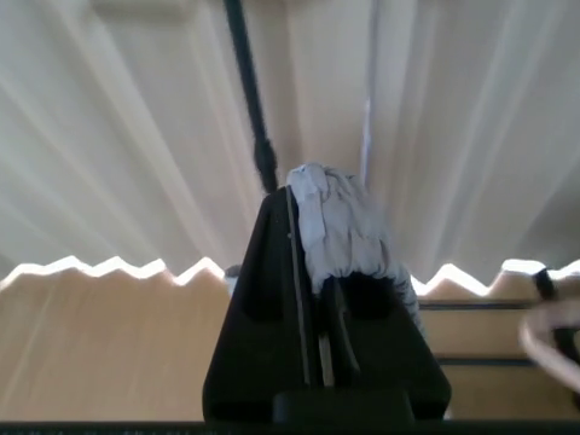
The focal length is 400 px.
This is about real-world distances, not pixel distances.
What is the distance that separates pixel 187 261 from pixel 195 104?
27.67 inches

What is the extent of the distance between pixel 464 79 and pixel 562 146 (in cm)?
23.9

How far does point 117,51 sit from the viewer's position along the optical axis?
57.9 cm

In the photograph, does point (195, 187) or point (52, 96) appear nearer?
point (52, 96)

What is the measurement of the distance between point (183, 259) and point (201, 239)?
0.646 feet

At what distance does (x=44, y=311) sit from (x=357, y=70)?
1.350 metres

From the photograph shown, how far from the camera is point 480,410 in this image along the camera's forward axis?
104.8 centimetres

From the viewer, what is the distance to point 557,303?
1.163 metres

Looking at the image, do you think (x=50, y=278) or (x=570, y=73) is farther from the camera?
(x=50, y=278)

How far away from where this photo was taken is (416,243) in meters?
1.030

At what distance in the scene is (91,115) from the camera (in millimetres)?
748

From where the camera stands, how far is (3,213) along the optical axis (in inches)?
42.47

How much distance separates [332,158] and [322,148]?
33 mm

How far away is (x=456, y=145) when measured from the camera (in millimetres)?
717

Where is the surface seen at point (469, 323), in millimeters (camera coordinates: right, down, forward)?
(520, 308, 1172)

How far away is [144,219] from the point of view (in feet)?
3.504

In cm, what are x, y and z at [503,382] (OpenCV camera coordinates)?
(56.8, 44.2, 107.7)

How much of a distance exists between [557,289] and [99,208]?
1.321 m

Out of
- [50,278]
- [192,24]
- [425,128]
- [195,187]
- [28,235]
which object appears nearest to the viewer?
[192,24]

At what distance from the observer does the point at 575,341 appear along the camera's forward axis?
3.644ft

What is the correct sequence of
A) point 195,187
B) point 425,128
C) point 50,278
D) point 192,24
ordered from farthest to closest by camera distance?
point 50,278 > point 195,187 > point 425,128 > point 192,24

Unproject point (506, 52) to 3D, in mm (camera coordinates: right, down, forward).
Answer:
(307, -235, 572)

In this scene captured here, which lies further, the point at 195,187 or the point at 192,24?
the point at 195,187
